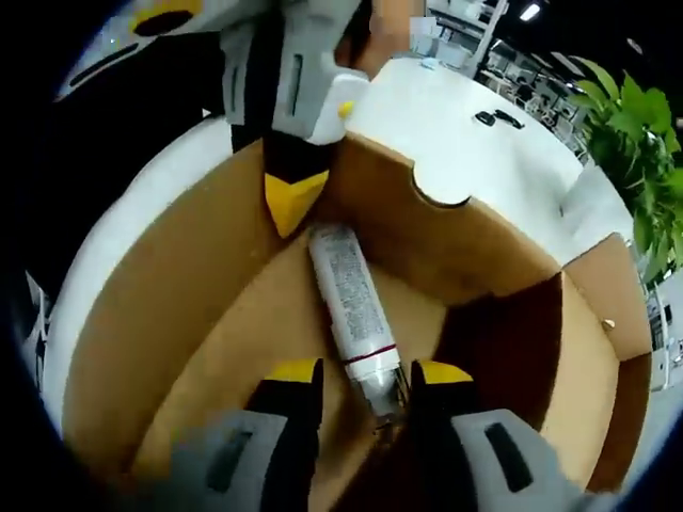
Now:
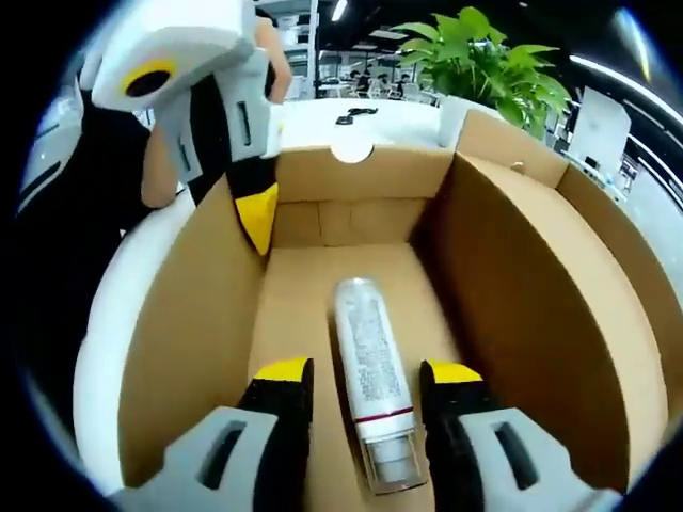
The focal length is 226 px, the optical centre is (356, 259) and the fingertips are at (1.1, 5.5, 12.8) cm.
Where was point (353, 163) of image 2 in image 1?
[432, 202]
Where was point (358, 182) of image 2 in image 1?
[424, 224]
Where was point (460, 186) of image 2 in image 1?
[531, 307]
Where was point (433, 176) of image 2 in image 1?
[513, 278]
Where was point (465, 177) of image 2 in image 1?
[544, 305]
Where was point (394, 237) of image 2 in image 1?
[435, 295]
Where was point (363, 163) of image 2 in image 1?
[442, 211]
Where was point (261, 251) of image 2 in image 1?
[282, 234]
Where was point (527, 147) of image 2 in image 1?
[632, 308]
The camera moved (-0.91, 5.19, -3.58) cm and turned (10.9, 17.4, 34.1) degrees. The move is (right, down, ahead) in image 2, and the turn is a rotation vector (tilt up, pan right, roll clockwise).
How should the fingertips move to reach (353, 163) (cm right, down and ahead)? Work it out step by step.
In image 1: (432, 202)
Lens distortion: small
Corrected for the turn = (432, 202) rotated by (-10.9, -17.4, -34.1) degrees = (334, 234)
Parallax in y = 234 − 163 = 71 px
Pixels from centre = 234 − 259 = -25 px
Depth = (focal length × move down − pixels from centre × move ahead) ÷ parallax = (226 × 5.19 − (-25) × (-3.58)) ÷ 71 = (1172.94 − 89.5) ÷ 71 = 1083.44 ÷ 71 = 15.3 cm
Right of the camera ≈ -0.2 cm
Down from the camera ≈ -6.9 cm
Offset = (right, down, depth) − fingertips = (-0.2, -6.9, 15.3) − (1.1, 5.5, 12.8) = (-1.3, -12.4, 2.5) cm
Between the fingers? no
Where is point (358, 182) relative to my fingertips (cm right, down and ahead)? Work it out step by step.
In image 1: (424, 224)
Lens distortion: small
Corrected for the turn = (424, 224) rotated by (-10.9, -17.4, -34.1) degrees = (339, 255)
Parallax in y = 255 − 182 = 73 px
Pixels from centre = 255 − 259 = -4 px
Depth = (focal length × move down − pixels from centre × move ahead) ÷ parallax = (226 × 5.19 − (-4) × (-3.58)) ÷ 73 = (1172.94 − 14.32) ÷ 73 = 1158.62 ÷ 73 = 15.9 cm
Right of the camera ≈ 0.1 cm
Down from the camera ≈ -5.6 cm
Offset = (right, down, depth) − fingertips = (0.1, -5.6, 15.9) − (1.1, 5.5, 12.8) = (-1.0, -11.1, 3.1) cm
Between the fingers? no
